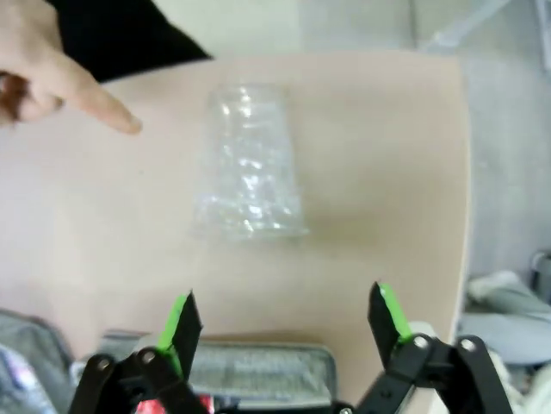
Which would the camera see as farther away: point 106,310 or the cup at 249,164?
My answer is point 106,310.

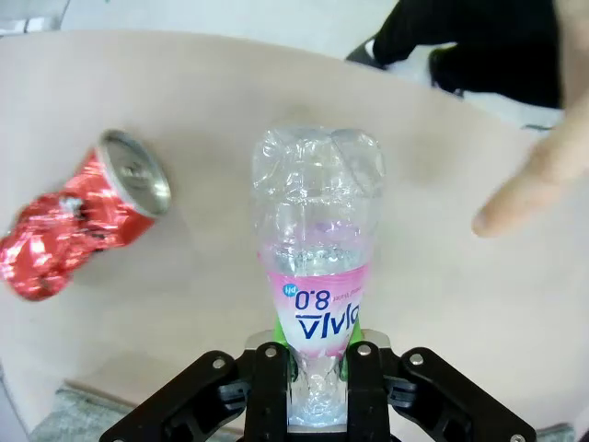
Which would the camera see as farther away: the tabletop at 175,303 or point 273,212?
My answer is the tabletop at 175,303.

